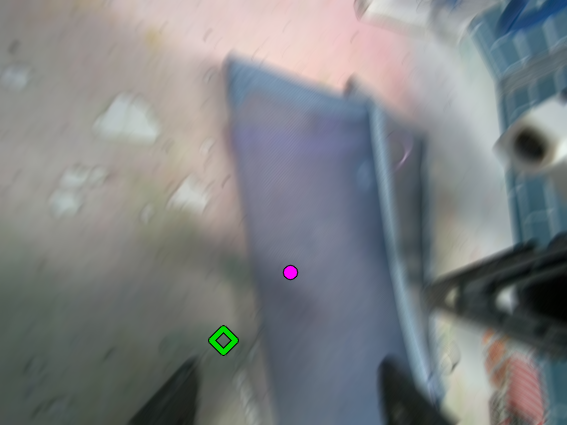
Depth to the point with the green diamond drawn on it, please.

4.1 in from the camera.

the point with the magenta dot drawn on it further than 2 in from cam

yes

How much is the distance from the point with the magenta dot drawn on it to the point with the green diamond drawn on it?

Estimated: 1.7 in.

